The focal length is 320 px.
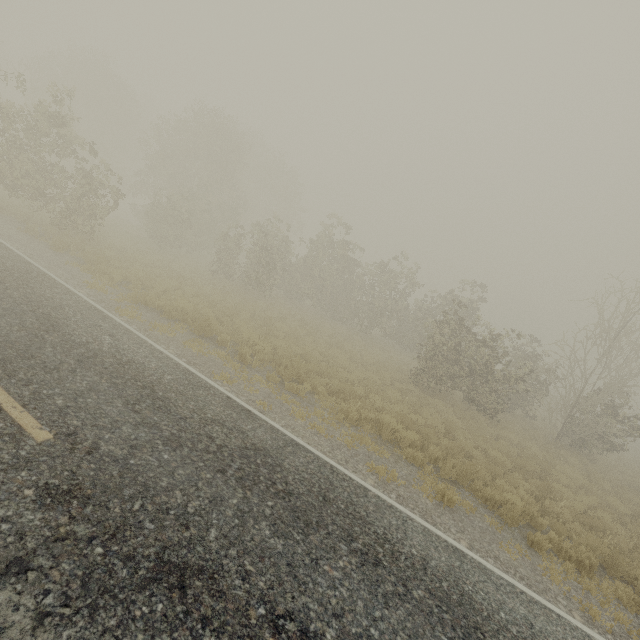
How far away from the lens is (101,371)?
5938mm

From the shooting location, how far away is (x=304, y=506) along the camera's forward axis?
16.1 ft

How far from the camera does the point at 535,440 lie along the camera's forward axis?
16000 millimetres

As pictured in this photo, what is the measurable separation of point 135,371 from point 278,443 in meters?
3.23

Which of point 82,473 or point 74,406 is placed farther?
point 74,406

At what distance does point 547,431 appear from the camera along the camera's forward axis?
20.1 meters

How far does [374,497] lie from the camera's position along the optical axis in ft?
19.7

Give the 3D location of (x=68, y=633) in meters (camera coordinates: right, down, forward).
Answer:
(-1.96, 2.44, 2.49)

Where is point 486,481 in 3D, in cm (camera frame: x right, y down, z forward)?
(509, 494, 979)

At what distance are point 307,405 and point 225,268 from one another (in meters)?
15.1

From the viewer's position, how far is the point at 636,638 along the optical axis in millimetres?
5570

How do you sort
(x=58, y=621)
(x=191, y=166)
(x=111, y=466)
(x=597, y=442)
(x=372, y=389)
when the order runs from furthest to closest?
(x=191, y=166)
(x=597, y=442)
(x=372, y=389)
(x=111, y=466)
(x=58, y=621)

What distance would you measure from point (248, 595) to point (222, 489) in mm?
1426

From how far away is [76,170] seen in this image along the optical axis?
15023 mm

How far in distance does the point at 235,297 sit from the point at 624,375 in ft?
69.3

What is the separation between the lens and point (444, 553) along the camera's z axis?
533cm

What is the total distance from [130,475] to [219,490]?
115 centimetres

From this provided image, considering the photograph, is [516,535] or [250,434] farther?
[516,535]

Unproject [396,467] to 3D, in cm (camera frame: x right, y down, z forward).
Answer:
(187, 361, 782)

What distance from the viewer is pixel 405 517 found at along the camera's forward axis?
5824mm

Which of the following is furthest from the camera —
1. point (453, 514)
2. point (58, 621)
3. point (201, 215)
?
point (201, 215)

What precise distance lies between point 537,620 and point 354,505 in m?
3.05

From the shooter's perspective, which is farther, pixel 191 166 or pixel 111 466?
pixel 191 166
